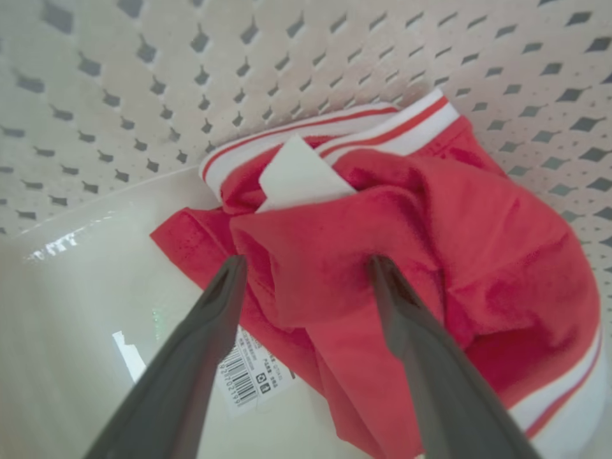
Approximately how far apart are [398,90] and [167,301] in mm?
140

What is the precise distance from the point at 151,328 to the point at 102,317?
22 mm

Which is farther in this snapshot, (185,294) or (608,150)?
(185,294)

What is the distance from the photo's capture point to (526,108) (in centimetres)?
10.3

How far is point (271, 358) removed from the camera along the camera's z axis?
0.537ft

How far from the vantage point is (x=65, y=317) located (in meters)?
0.139

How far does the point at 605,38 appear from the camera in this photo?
0.074 metres

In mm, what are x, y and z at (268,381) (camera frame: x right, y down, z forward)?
(-19, 78, 163)

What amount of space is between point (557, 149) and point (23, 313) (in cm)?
22.0

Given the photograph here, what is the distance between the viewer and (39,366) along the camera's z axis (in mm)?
136

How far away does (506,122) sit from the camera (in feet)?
0.367

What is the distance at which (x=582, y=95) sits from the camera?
8.9 centimetres

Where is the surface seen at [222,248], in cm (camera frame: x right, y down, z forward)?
(-3.5, 0.8, 13.5)

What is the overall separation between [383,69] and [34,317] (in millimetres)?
175

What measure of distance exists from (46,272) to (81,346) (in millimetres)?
36

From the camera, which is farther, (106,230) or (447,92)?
(106,230)

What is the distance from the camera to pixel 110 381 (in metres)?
0.146

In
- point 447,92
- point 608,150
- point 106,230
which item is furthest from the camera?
point 106,230

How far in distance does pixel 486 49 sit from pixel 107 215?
0.162m

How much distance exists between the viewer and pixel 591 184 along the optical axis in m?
0.102

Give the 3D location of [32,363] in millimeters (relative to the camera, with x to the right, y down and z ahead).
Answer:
(-118, 58, 135)

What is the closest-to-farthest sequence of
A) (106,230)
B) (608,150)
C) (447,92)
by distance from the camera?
(608,150) → (447,92) → (106,230)
